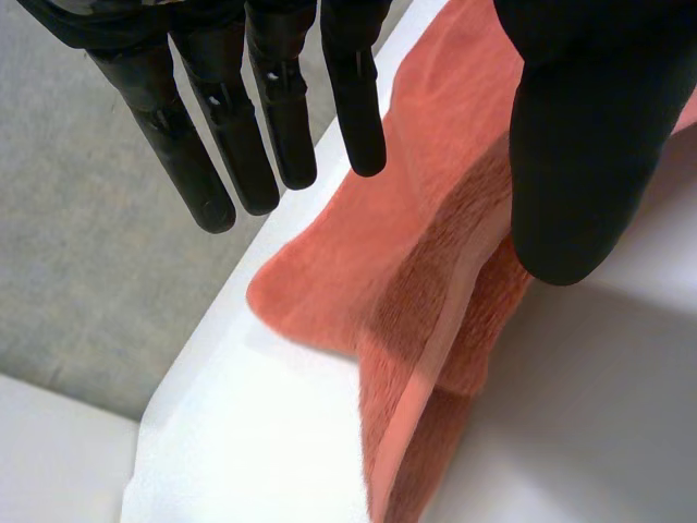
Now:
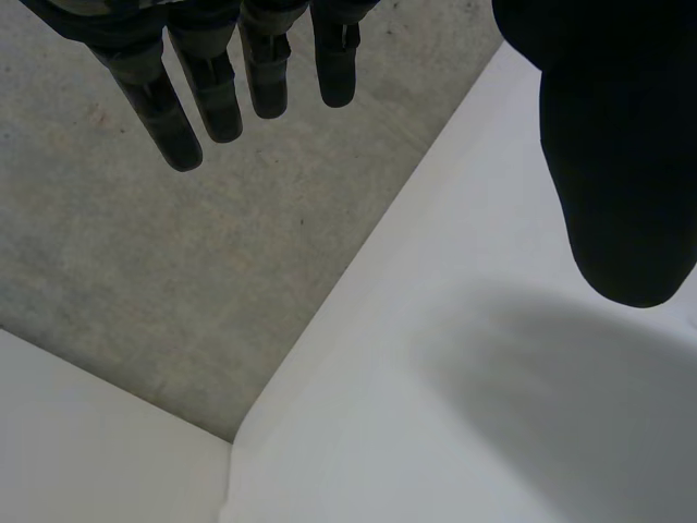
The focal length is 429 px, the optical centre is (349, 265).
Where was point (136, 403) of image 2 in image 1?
[28, 390]
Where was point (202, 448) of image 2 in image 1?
[105, 429]
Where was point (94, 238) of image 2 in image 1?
out of view
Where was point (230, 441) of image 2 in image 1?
[137, 421]
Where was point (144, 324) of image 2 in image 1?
[32, 306]
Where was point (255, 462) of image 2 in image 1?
[159, 437]
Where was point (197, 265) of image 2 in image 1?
[91, 242]
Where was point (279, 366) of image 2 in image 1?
[186, 342]
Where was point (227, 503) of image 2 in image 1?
[132, 480]
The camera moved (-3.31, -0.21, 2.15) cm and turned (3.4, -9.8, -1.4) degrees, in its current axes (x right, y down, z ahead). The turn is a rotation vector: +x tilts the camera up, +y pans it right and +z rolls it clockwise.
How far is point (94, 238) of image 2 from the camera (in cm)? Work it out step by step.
In image 1: out of view, so can't triangulate
Depth ≈ 60.0 cm
